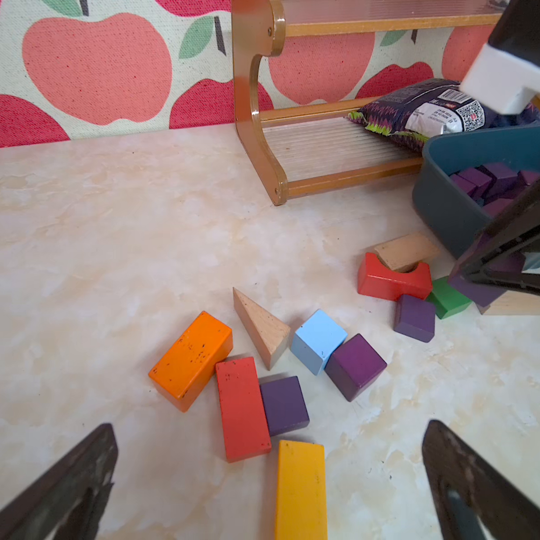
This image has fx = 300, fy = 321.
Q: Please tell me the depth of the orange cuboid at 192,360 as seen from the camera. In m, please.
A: 0.213
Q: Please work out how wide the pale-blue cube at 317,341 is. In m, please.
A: 0.039
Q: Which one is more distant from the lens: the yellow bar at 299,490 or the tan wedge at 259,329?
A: tan wedge
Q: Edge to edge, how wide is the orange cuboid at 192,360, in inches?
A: 1.4
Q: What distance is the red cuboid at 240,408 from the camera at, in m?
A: 0.208
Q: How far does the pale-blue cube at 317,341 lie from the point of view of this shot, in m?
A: 0.226
